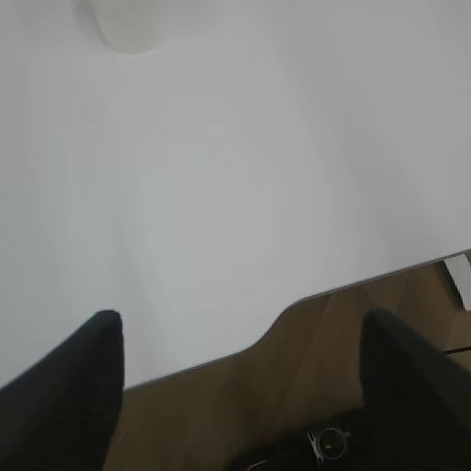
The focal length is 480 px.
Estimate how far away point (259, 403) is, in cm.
107.8
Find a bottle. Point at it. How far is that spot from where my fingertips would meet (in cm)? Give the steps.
Where the fingertips would meet: at (243, 346), depth ≈ 12.0 cm
Bottle: at (129, 22), depth ≈ 41.6 cm
Forward = object depth - fingertip depth = 41.6 - 12.0 = 29.6 cm
Right of the fingertips ≈ -9.3 cm
Down from the fingertips ≈ -20.1 cm
Distance = √(forward² + right² + down²) = √(29.6² + (-9.3)² + (-20.1)²) = 37.0 cm
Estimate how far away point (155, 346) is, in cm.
36.7
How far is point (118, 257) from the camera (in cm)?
38.8
